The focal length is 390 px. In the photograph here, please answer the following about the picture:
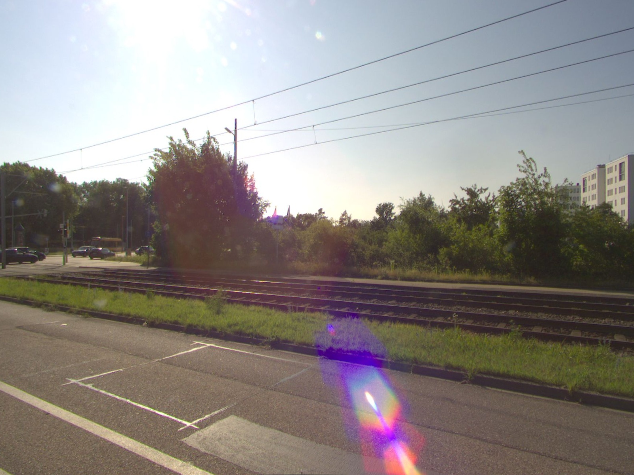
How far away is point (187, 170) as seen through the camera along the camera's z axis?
1122 inches

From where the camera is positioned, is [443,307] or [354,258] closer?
[443,307]

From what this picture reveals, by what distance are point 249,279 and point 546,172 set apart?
47.9 ft

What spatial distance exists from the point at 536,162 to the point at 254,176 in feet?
66.6

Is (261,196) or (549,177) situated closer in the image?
(549,177)

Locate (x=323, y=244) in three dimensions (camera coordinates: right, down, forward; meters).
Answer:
(0.39, 0.49, 26.60)

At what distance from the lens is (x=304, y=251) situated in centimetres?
2619

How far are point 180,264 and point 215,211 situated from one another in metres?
5.16

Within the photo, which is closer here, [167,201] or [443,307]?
[443,307]

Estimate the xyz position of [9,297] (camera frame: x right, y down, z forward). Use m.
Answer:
(-9.23, 1.71, 11.14)

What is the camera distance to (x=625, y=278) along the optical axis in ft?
55.5

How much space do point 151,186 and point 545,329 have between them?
3110cm

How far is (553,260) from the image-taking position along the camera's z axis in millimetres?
18302

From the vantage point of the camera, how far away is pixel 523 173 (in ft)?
61.3

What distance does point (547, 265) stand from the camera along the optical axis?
1847cm

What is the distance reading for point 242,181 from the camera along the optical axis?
1196 inches

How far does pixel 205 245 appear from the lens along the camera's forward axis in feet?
106

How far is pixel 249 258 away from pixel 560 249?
1994 cm

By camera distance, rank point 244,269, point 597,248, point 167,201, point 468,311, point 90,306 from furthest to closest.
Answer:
1. point 167,201
2. point 244,269
3. point 597,248
4. point 468,311
5. point 90,306

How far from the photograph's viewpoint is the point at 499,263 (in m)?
20.0

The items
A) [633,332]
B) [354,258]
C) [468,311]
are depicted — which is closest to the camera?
[633,332]

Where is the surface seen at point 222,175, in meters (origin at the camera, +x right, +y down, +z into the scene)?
(-7.10, -4.49, 28.90)

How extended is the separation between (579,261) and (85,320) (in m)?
20.1
